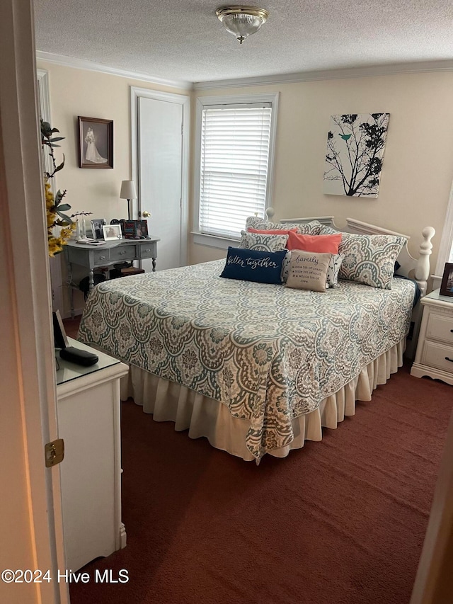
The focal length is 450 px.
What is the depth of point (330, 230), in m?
4.04
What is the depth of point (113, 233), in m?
4.57
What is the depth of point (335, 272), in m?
3.52
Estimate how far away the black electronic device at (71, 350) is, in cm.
167.6
